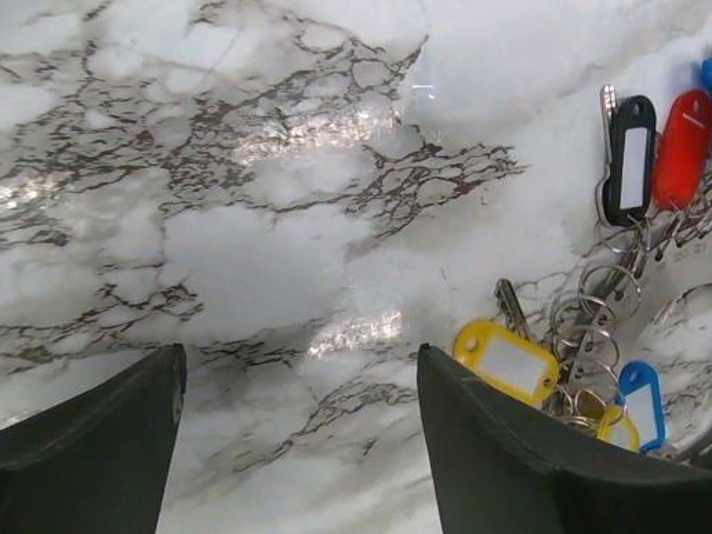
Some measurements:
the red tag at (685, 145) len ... 5 cm
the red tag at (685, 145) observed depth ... 21 cm
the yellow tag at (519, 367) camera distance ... 21 cm
